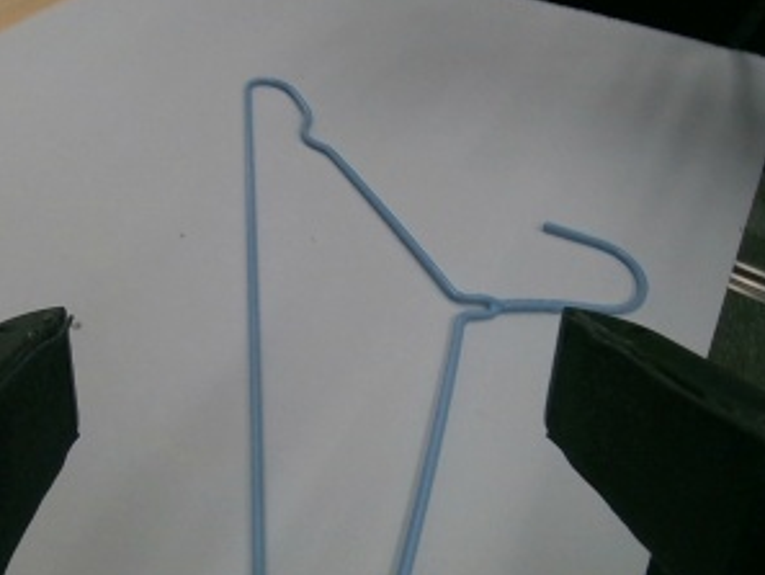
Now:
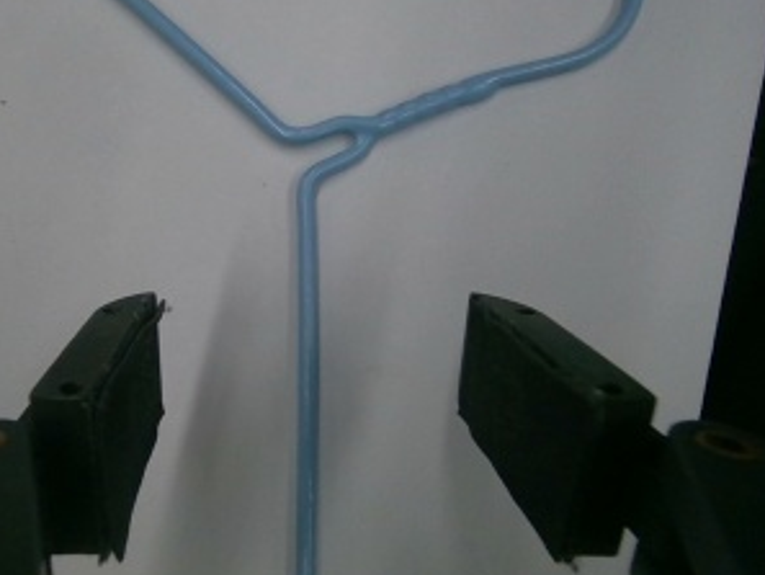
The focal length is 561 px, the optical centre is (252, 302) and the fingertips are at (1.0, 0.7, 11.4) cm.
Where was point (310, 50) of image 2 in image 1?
[474, 264]
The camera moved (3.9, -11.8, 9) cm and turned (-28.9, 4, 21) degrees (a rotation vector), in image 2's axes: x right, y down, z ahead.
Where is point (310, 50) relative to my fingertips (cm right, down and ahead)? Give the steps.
In image 1: (474, 264)
Lens distortion: small
Corrected for the turn = (474, 264) rotated by (28.9, -4, -21) degrees = (382, -141)
Disparity in y = -141 - 50 = -191 px
Pixels from centre = -141 - 302 = -443 px
Depth = (focal length × move down - pixels from centre × move ahead) / disparity = (561 × (-11.8) - (-443) × 9) / (-191) = (-6619.8 - (-3987)) / (-191) = -2632.8 / (-191) = 13.8 cm
Right of the camera = (x - centre x) × depth / focal length = (310 - 252) × 13.8 / 561 = 1.4 cm
Down from the camera = (y - centre y) × depth / focal length = (50 - 302) × 13.8 / 561 = -6.2 cm
From the fingertips = (right, down, depth) - fingertips = (1.4, -6.2, 13.8) - (1.0, 0.7, 11.4) = (0.4, -6.9, 2.4) cm
If I closed now, would that point be between the fingertips? no
